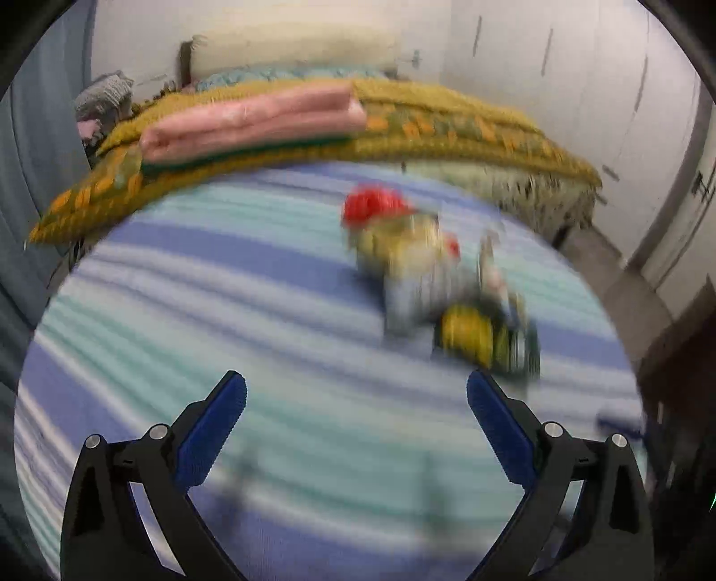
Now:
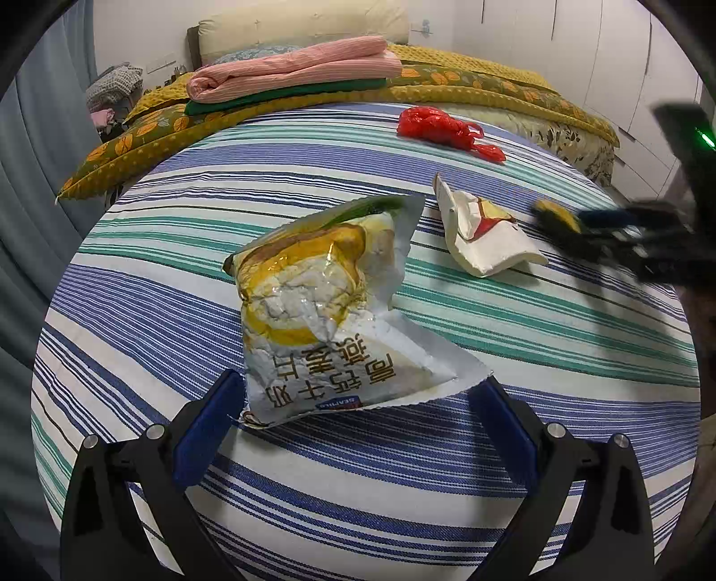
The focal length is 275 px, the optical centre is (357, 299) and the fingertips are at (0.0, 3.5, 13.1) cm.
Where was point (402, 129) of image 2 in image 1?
[347, 218]
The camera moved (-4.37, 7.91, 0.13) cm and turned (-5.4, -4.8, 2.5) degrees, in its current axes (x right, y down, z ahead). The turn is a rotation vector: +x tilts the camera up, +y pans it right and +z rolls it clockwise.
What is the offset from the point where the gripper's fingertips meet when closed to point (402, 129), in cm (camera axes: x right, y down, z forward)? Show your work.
Match in image 1: (347, 218)
Lens distortion: too large to triangulate
Depth ~ 26.4 cm
Right of the camera ~ 5.0 cm
Down from the camera ~ -19.1 cm
From the fingertips = (right, down, depth) - fingertips = (5.0, -19.1, 26.4) - (0.0, 3.5, 13.1) = (5.0, -22.6, 13.3) cm
Between the fingers? no
